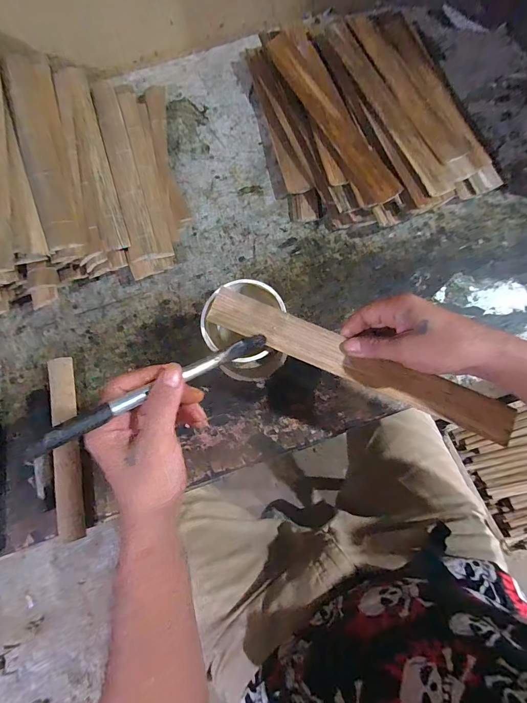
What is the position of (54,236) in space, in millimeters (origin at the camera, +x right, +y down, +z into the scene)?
(-280, -154, 451)

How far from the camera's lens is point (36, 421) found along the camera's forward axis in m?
0.45

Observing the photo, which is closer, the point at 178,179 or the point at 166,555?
the point at 166,555

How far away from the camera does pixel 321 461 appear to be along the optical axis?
37.20 inches

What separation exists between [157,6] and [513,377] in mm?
776

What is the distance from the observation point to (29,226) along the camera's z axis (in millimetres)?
447

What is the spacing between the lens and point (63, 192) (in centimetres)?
47.8

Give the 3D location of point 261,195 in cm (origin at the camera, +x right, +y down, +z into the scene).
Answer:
(-0.4, -25.8, 55.5)

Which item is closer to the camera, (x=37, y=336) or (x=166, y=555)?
(x=166, y=555)

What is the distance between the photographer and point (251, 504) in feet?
2.96

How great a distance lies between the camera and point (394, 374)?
35.1cm

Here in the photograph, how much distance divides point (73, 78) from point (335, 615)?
870 mm

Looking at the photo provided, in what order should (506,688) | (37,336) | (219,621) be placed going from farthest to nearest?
(37,336)
(219,621)
(506,688)

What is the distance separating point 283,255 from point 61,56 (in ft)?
1.73

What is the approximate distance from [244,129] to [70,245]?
36.1 cm

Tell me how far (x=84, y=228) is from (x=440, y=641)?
594 millimetres

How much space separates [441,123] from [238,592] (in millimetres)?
741

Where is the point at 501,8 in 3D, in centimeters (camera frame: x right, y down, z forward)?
(44.3, -63.7, 62.6)

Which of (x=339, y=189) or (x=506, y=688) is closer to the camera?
(x=506, y=688)

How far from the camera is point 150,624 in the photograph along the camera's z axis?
0.25m

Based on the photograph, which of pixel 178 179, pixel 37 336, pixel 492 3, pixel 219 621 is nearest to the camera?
pixel 219 621

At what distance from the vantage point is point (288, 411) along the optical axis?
46.1 centimetres

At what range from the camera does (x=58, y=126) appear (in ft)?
1.67
